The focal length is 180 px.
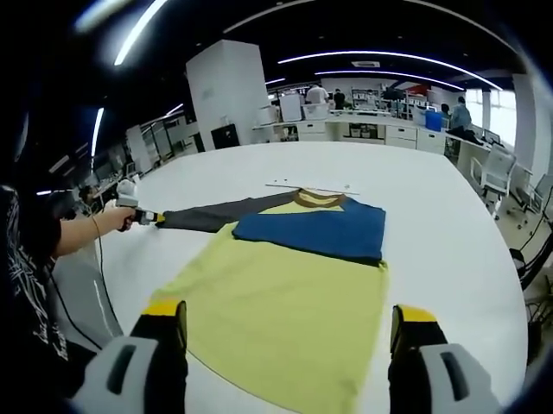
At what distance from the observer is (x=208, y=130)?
8.382 feet

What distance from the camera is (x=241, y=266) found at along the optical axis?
30.7cm

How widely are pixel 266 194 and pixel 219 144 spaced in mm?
2424

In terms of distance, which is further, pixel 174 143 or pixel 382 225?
pixel 174 143

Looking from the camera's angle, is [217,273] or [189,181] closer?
[217,273]

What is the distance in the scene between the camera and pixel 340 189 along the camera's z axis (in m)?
0.486

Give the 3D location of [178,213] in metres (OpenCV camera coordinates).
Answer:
(-0.349, -0.021, 0.522)

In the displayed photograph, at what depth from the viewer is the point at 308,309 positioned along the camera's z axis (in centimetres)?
22.5

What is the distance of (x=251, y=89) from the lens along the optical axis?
244.6 cm

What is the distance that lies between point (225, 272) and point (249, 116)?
9.597 feet

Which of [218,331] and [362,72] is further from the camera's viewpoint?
[362,72]

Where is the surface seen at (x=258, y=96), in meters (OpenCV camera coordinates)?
(-0.461, -2.162, 2.614)

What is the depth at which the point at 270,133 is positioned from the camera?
2.678 meters

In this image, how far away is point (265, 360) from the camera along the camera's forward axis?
0.563 ft

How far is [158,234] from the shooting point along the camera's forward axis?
44.4 cm

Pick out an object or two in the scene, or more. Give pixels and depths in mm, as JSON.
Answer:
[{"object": "white pillar", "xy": [226, 90], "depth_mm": 2186}, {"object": "thin pale strip", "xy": [307, 185], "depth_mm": 529}, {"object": "white table", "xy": [433, 233], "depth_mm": 287}]

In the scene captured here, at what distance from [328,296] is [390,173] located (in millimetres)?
497

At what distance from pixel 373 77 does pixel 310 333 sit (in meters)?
6.772
